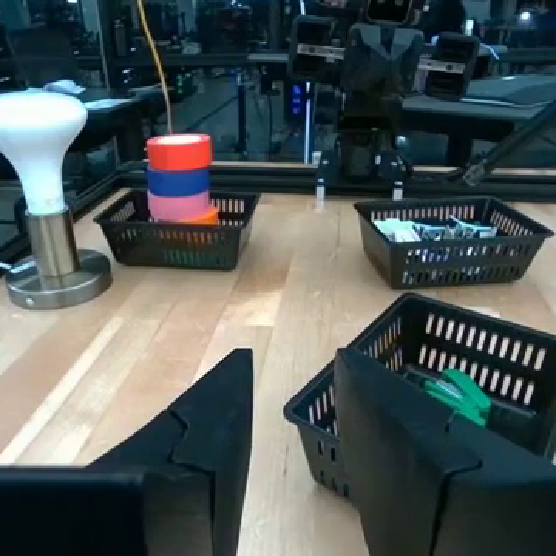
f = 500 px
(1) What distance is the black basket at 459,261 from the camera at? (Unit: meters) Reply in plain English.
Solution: From the lens, the black basket at 459,261 is about 0.451 m away.
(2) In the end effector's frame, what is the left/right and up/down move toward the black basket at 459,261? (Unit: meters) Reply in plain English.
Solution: In the gripper's frame, pointing the fingers straight at the black basket at 459,261 calls for a shift of 0.182 m right and 0.080 m down.
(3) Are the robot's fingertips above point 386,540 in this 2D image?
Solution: Yes.
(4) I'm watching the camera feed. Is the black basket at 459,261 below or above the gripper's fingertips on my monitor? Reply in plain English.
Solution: The black basket at 459,261 appears above the gripper's fingertips in the camera image.
